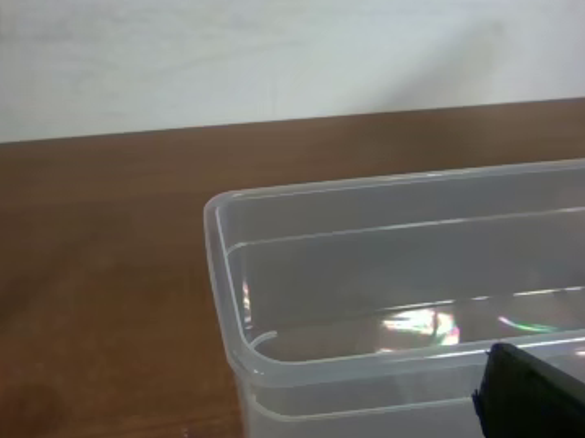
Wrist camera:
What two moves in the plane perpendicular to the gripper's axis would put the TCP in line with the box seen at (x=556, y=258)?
226 mm to the right; 132 mm down
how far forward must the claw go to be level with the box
~237 mm
